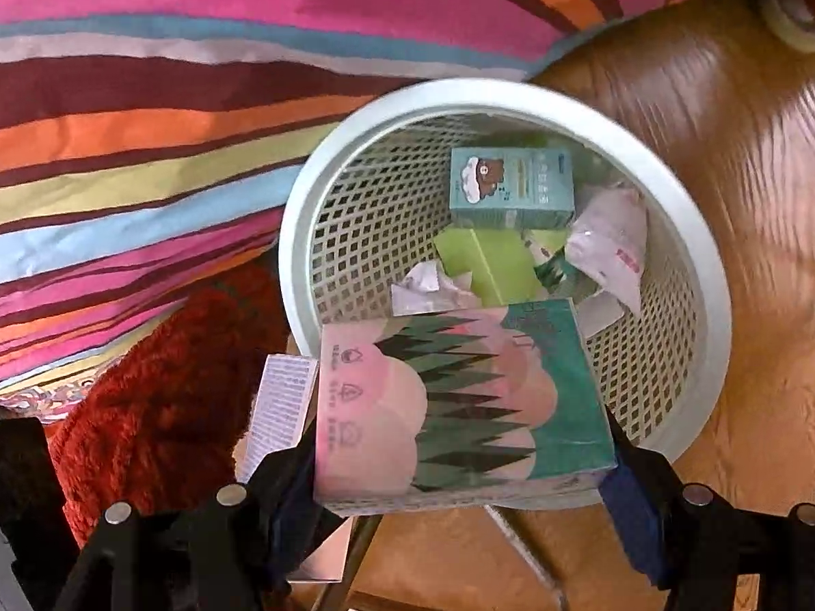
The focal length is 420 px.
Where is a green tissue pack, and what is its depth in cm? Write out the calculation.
Position in the image: (499, 186)
Opposite edges: (451, 187), (573, 189)
Apparent size = √((573 − 451)² + (189 − 187)²) = 122 px
True size ≈ 8.5 cm
Depth = focal length × true size / apparent size = 420 × 8.5 / 122 = 29.3 cm
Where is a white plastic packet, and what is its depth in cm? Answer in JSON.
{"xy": [605, 245], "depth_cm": 28.5}
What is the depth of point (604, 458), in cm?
9.0
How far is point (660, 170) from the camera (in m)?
0.14
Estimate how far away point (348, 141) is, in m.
0.18
